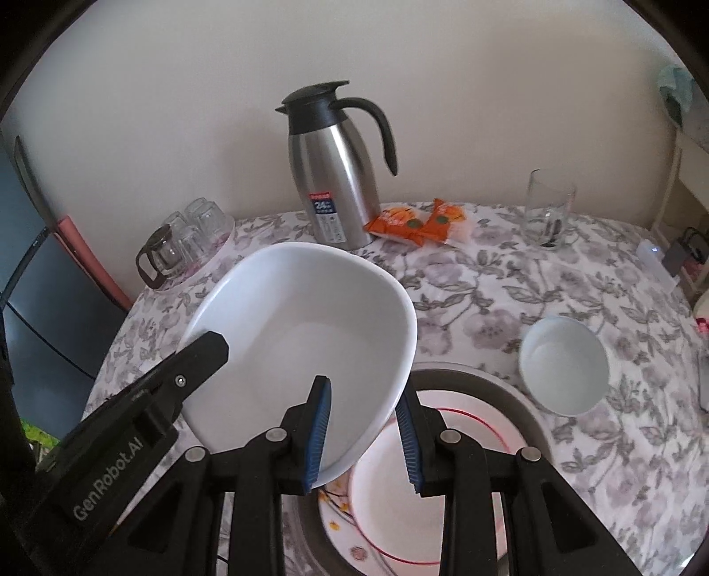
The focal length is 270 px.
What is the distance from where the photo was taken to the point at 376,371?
0.400 ft

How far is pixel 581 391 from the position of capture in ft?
0.694

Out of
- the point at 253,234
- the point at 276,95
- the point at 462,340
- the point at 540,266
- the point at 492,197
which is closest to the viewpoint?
the point at 462,340

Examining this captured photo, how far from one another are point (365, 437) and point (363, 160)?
0.381m

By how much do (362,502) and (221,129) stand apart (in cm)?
69.7

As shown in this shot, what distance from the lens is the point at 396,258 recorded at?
41.6 centimetres

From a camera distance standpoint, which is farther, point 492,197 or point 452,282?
point 492,197

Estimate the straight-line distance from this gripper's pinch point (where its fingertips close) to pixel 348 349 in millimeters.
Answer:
25

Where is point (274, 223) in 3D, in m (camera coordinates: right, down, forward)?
(-0.190, -0.200, 0.569)

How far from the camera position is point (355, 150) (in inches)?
13.52

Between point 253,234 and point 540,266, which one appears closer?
point 540,266

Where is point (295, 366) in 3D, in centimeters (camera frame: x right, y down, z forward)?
(-3.7, 3.2, 15.4)

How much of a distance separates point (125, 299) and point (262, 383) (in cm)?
166.8

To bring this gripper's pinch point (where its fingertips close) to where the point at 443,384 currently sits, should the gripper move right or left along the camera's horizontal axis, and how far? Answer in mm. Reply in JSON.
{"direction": "right", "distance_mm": 74}

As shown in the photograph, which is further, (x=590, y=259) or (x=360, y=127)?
(x=360, y=127)

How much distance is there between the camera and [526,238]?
38.3 cm

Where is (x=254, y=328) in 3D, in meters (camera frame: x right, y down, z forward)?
(-0.063, 0.010, 0.154)

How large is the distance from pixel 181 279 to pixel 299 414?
57.9 centimetres

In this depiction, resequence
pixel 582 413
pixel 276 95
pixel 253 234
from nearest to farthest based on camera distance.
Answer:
pixel 582 413
pixel 276 95
pixel 253 234

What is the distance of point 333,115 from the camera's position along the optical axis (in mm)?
300

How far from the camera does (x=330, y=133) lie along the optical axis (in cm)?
31.3

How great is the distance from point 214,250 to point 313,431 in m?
0.580

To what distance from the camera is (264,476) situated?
5.8 centimetres

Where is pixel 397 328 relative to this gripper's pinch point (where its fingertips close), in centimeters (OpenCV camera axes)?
(1.5, -2.9, -1.3)

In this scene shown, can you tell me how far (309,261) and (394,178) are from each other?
0.445 metres

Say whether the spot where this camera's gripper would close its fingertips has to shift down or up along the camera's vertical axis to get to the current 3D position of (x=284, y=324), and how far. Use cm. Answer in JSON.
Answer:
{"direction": "up", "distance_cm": 2.9}

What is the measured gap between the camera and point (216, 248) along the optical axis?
0.541 metres
